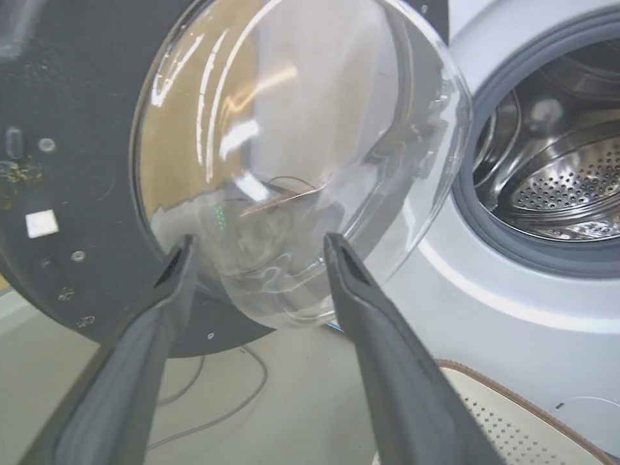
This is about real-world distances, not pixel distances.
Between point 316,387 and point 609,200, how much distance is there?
0.68 meters

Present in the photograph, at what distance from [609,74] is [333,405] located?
0.77m

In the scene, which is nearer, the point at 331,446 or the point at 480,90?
the point at 480,90

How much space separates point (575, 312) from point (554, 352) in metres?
0.07

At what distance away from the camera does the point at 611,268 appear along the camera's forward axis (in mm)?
464

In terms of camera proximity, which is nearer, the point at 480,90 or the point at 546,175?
the point at 480,90

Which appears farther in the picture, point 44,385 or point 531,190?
point 531,190

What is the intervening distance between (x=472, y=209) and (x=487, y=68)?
19.4cm

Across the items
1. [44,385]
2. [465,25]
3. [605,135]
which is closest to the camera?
[465,25]

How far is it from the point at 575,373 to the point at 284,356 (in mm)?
498

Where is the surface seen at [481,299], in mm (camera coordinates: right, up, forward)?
(273, -108, 544)

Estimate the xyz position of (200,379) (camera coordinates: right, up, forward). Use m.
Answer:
(-0.216, -0.291, 0.604)

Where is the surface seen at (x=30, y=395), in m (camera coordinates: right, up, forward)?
(-0.516, -0.306, 0.512)

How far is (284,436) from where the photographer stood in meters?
0.55

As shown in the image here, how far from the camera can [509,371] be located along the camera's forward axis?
583mm

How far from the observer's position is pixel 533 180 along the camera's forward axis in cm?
76.7

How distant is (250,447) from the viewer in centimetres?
52.1

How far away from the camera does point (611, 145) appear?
0.66 metres

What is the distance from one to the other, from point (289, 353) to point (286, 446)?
185 mm

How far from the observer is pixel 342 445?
21.58 inches

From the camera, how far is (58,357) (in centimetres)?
58.3

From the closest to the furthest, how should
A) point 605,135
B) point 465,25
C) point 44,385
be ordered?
point 465,25 → point 44,385 → point 605,135

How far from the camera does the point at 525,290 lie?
0.52m
